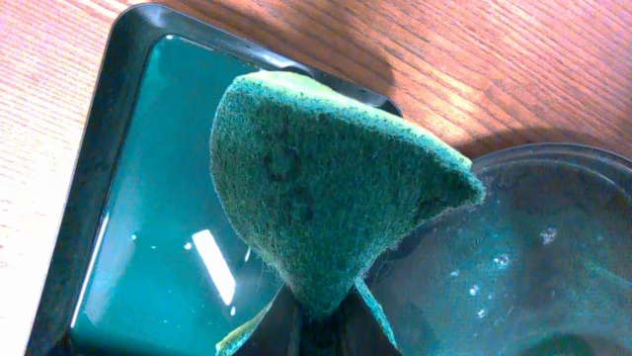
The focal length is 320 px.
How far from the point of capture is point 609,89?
27.2 centimetres

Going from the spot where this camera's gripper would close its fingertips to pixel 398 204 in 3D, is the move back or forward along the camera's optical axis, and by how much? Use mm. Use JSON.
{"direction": "back", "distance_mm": 19}

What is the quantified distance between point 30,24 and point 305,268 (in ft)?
0.849

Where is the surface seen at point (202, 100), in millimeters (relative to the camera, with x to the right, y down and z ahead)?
(-83, -56, 229)

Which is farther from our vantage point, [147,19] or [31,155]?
[31,155]

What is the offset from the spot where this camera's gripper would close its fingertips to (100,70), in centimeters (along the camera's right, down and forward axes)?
(-12.4, -9.6, 8.7)

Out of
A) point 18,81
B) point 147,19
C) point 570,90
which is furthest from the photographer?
point 570,90

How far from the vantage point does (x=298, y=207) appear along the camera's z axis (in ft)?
0.246

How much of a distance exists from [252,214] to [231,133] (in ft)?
0.068

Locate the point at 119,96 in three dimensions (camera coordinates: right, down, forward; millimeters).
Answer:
(-128, -53, 204)

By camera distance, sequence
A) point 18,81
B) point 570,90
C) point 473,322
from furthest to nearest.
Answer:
1. point 473,322
2. point 570,90
3. point 18,81

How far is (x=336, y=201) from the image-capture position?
0.242 feet

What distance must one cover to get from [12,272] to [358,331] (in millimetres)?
293

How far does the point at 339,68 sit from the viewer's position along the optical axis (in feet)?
0.788

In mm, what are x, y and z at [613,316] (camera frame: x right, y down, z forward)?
(287, 134, 309)

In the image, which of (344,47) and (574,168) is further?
(574,168)

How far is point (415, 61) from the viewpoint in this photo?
247mm

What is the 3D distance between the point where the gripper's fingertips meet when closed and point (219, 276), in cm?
18.1

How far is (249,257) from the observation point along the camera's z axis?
0.254 m

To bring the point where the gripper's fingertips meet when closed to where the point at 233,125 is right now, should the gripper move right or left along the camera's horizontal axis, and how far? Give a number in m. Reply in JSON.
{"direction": "left", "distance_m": 0.020}

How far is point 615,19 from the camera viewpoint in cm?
26.2

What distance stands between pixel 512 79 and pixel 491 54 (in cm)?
2.8

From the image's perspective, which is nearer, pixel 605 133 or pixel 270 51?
pixel 270 51

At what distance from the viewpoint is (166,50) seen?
21.9 cm

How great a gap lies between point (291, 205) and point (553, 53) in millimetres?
292

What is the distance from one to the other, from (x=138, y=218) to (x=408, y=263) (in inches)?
8.54

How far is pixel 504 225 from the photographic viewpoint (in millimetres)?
278
